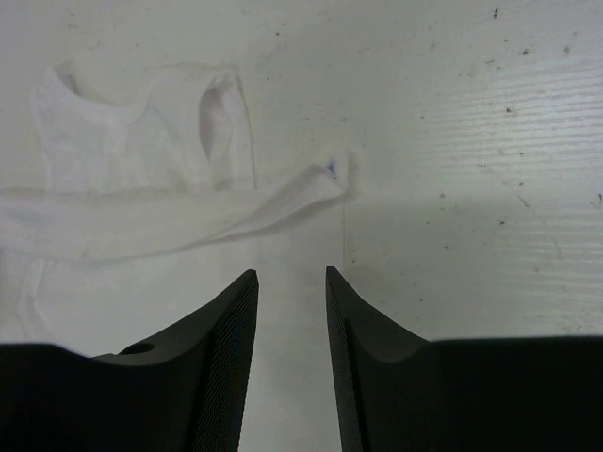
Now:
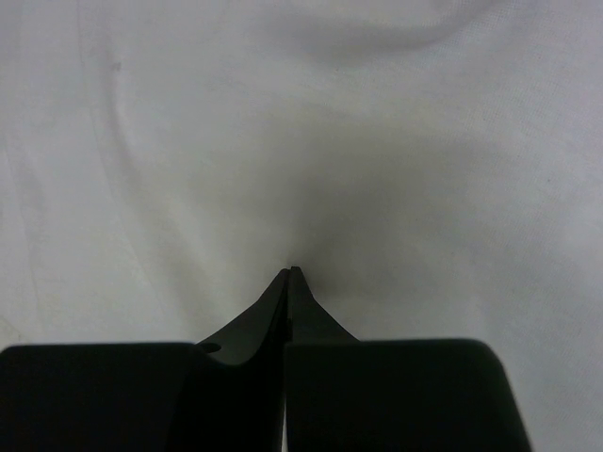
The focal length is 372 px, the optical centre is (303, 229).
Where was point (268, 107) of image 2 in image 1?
[132, 287]
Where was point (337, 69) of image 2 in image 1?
[153, 260]
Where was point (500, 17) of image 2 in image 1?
[204, 221]
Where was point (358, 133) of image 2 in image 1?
[171, 289]
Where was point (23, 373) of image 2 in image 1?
on the gripper
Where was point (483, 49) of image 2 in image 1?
[203, 236]
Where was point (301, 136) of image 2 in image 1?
[149, 298]
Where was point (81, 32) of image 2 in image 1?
[41, 269]
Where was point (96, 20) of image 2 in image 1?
[47, 261]
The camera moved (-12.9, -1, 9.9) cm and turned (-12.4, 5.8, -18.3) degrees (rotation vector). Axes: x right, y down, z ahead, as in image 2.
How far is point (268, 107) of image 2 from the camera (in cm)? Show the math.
Same point in image 1: (132, 287)
Lens distortion: small
Without the rotation = (132, 287) rotated by (12.4, -5.8, 18.3) degrees = (86, 142)
Parallax in x = 86 - 268 = -182 px
Pixels from centre = 86 - 303 = -217 px
Depth = (focal length * move right - pixels from centre * move ahead) / parallax = (372 * (-12.9) - (-217) * 9.9) / (-182) = (-4798.8 - (-2148.3)) / (-182) = -2650.5 / (-182) = 14.6 cm
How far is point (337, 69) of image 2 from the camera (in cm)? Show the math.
Same point in image 1: (153, 260)
Lens distortion: small
Without the rotation = (153, 260) rotated by (12.4, -5.8, 18.3) degrees = (115, 121)
Parallax in x = 115 - 337 = -222 px
Pixels from centre = 115 - 303 = -188 px
Depth = (focal length * move right - pixels from centre * move ahead) / parallax = (372 * (-12.9) - (-188) * 9.9) / (-222) = (-4798.8 - (-1861.2)) / (-222) = -2937.6 / (-222) = 13.2 cm
